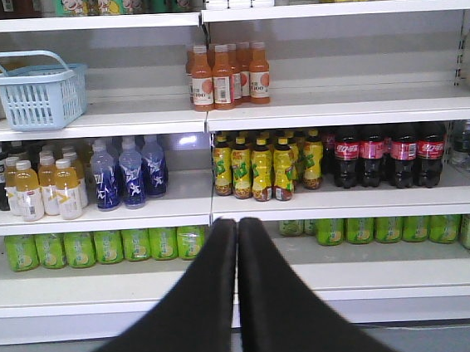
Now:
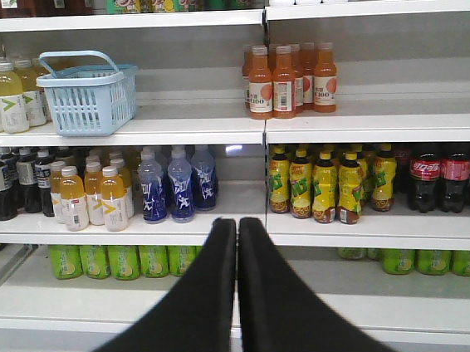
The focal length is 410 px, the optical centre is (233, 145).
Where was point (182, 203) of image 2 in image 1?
[133, 191]
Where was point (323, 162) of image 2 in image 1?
[259, 147]
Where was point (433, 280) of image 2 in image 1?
[359, 248]
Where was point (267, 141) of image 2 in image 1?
[209, 129]
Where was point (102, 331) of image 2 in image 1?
[63, 314]
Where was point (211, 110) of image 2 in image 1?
[158, 105]
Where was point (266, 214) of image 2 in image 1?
[212, 197]
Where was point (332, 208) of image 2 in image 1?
[269, 188]
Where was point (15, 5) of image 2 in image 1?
out of view
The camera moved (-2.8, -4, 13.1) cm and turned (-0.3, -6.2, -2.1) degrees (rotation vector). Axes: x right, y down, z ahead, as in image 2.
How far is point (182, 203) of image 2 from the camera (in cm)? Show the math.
In image 1: (133, 191)
Lens distortion: small
With the camera's turn undone = (133, 191) rotated by (0.3, 6.2, 2.1) degrees = (177, 185)
Parallax in y = 185 - 203 = -18 px
Pixels from centre = 185 - 145 = 40 px
Depth = (focal length * move down - pixels from centre * move ahead) / parallax = (410 * (-4) - 40 * 13.1) / (-18) = (-1640 - 524) / (-18) = -2164 / (-18) = 120.2 cm
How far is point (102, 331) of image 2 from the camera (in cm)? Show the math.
In image 1: (63, 314)
Lens distortion: small
With the camera's turn undone = (63, 314) rotated by (0.3, 6.2, 2.1) degrees = (108, 300)
Parallax in y = 300 - 331 = -31 px
Pixels from centre = 300 - 145 = 155 px
Depth = (focal length * move down - pixels from centre * move ahead) / parallax = (410 * (-4) - 155 * 13.1) / (-31) = (-1640 - 2030.5) / (-31) = -3670.5 / (-31) = 118.4 cm
